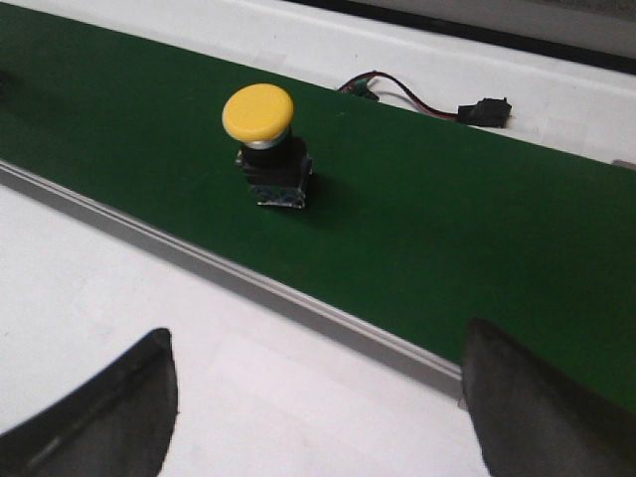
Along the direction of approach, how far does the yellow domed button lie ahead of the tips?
14.7 centimetres

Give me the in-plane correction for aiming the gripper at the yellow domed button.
left: 3.1 centimetres, then up: 3.9 centimetres

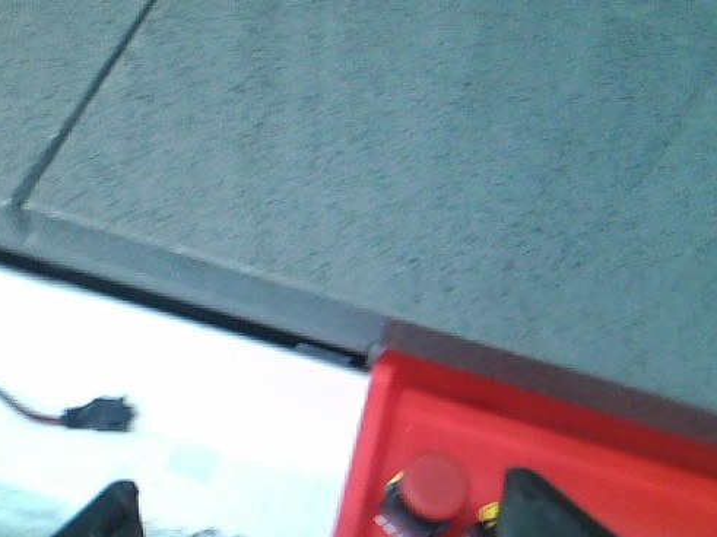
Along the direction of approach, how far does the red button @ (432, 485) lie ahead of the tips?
23.5 centimetres

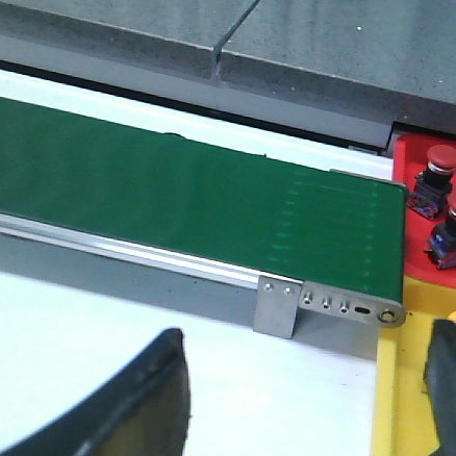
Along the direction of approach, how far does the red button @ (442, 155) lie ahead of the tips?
42.3 centimetres

